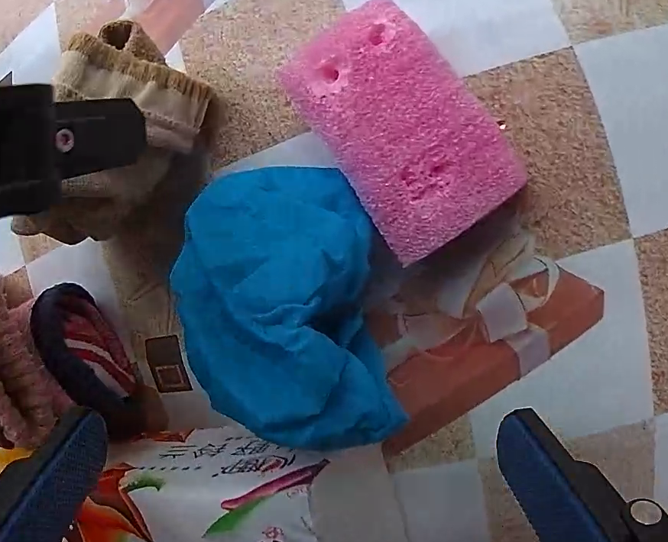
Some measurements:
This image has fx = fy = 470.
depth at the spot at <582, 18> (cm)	11.9
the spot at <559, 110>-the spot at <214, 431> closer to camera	spot at <559, 110>
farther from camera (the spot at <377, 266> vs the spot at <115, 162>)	spot at <377, 266>
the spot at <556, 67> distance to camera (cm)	12.5
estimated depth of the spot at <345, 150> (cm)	12.9
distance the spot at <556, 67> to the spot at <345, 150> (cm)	7.3
